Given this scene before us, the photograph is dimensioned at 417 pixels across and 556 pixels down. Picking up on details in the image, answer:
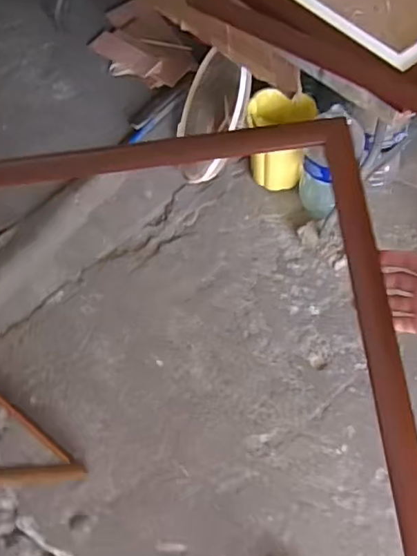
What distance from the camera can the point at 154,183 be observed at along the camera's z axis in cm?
185.8

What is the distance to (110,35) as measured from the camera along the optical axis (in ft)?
7.332

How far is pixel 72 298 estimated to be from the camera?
1.688m

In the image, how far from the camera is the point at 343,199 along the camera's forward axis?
0.595 meters

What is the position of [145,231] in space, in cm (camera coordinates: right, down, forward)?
(-19.8, -14.6, 178.8)

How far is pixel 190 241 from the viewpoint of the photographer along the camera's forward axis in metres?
1.761

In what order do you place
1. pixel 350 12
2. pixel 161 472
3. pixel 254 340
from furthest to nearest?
pixel 254 340 > pixel 161 472 > pixel 350 12

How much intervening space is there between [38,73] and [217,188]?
923 millimetres

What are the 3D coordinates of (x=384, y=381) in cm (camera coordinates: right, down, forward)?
(17.3, 10.2, 53.5)

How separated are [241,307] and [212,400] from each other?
0.294 m

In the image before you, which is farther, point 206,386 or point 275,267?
point 275,267

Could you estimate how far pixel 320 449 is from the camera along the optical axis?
1.395 metres

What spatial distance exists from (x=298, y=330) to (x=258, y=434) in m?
0.319

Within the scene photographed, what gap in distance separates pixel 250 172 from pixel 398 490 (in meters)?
1.412

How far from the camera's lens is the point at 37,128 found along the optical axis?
2.051 meters

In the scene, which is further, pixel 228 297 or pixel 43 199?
pixel 43 199

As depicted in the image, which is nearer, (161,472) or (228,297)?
(161,472)

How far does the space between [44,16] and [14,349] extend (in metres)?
1.532

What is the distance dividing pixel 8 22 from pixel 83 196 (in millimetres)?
1070

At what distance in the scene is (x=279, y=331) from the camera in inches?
61.97

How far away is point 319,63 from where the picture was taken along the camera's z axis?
101.6 cm

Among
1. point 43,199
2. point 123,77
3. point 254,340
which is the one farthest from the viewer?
point 123,77

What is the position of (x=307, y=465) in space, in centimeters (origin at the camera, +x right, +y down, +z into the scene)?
(24.9, 47.2, 137.7)
